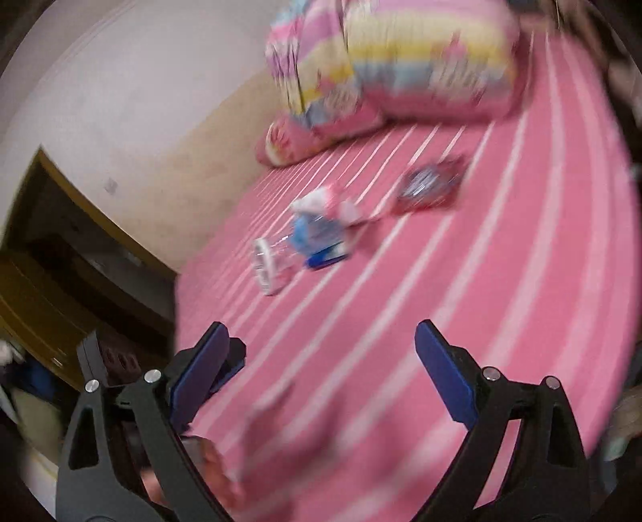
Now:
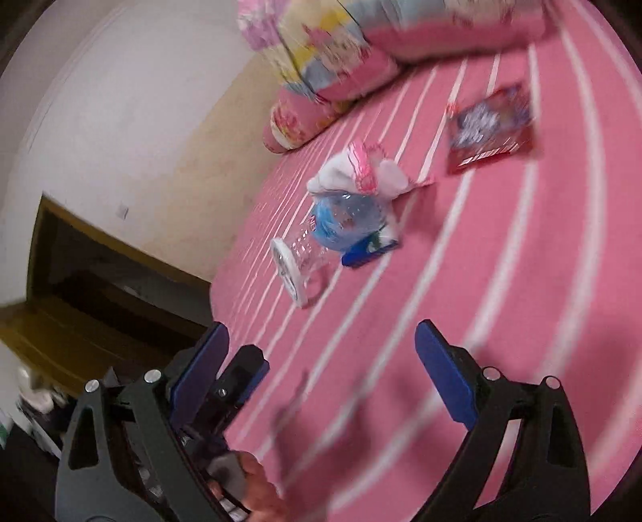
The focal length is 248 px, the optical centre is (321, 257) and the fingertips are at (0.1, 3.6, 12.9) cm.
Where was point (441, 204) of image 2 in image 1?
[381, 234]
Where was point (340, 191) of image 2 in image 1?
[314, 214]
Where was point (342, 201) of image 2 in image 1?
[314, 221]
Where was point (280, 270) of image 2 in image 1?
[255, 264]
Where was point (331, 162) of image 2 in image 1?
[312, 193]
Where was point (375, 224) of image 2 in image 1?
[333, 240]
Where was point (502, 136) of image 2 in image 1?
[435, 193]
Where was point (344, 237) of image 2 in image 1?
[310, 245]
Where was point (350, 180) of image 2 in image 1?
[322, 208]
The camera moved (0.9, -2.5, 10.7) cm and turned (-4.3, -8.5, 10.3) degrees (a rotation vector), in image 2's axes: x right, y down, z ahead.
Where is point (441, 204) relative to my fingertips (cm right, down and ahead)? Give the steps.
Same point in image 1: (381, 234)
Lens distortion: too large to triangulate
Estimated depth ~ 21.5 cm
Right of the camera ~ 11.5 cm
Down from the camera ~ -5.2 cm
From the fingertips = (right, down, depth) - fingertips = (11.5, -5.2, 21.5) - (0.1, 3.6, 12.9) = (11.4, -8.8, 8.6) cm
Between the fingers? no
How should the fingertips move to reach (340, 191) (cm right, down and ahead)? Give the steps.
Same point in image 1: (314, 214)
Lens distortion: small
Corrected for the turn = (314, 214) rotated by (4.3, 8.5, -10.3) degrees = (341, 193)
Disparity in y = 193 - 191 = 2 px, too small to triangulate
Estimated depth ~ 22.2 cm
Right of the camera ~ 1.7 cm
Down from the camera ~ -6.1 cm
From the fingertips = (right, down, depth) - fingertips = (1.7, -6.1, 22.2) - (0.1, 3.6, 12.9) = (1.6, -9.7, 9.3) cm
Between the fingers? no
